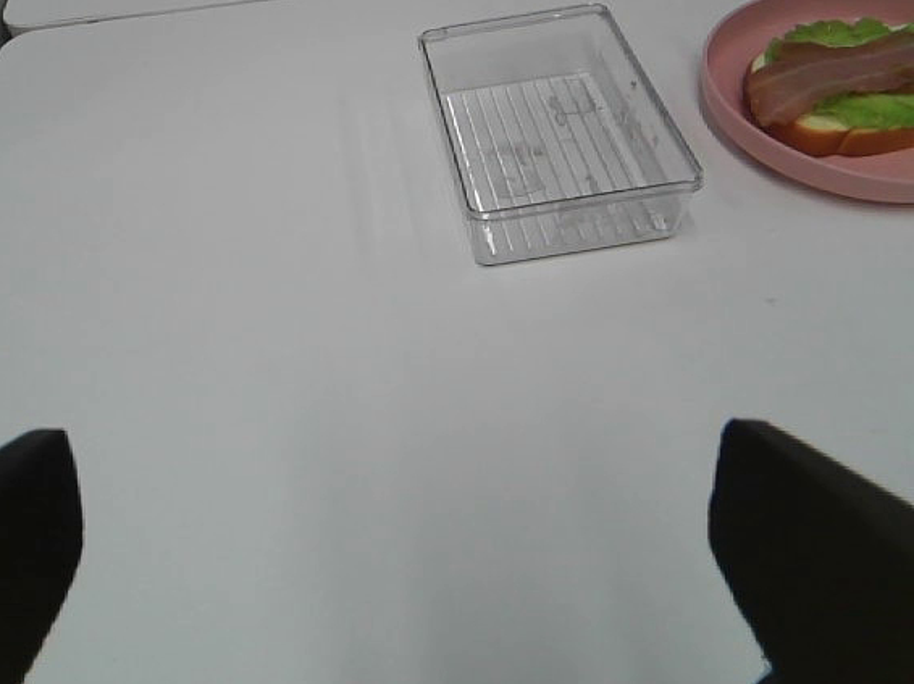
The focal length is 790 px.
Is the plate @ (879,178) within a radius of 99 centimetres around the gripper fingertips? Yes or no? Yes.
